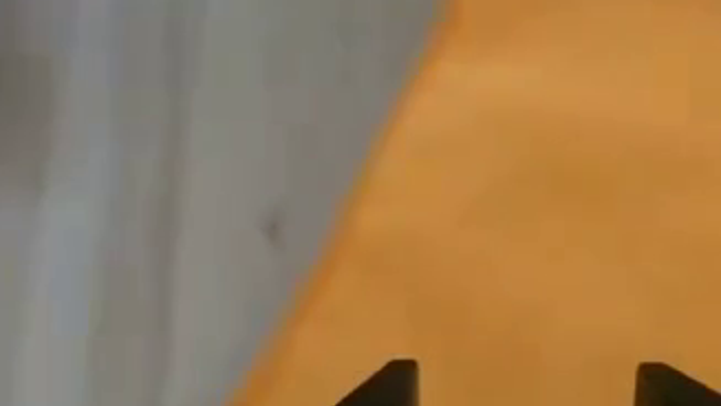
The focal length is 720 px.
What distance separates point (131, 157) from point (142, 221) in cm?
2.2

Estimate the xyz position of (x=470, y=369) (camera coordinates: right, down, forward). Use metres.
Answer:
(0.026, 0.040, 0.166)

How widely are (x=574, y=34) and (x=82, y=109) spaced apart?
15.3cm

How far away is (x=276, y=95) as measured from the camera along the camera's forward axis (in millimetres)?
215

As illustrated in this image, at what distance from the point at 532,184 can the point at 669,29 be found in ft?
0.17

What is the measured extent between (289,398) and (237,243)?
46 millimetres

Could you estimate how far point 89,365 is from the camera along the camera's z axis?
21.0 centimetres

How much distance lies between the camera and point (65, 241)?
0.23 metres

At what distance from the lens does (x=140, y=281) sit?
21.3 cm

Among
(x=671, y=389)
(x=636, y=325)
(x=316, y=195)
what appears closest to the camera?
(x=671, y=389)

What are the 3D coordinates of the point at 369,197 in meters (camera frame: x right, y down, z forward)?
(0.003, -0.001, 0.192)

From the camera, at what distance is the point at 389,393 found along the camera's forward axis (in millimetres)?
87

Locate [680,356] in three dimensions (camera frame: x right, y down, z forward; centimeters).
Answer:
(7.1, 3.4, 14.8)

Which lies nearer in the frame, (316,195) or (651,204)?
(651,204)

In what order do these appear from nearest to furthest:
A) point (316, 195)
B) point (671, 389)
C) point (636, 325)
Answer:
point (671, 389)
point (636, 325)
point (316, 195)

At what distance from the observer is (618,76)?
0.18 meters

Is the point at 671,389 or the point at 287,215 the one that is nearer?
the point at 671,389

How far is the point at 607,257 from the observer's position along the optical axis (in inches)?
6.39

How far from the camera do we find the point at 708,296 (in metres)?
0.15

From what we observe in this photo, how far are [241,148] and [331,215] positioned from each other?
0.121ft

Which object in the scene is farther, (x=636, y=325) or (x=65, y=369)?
(x=65, y=369)

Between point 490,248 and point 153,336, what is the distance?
0.10 meters

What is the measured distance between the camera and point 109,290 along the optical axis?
0.22m
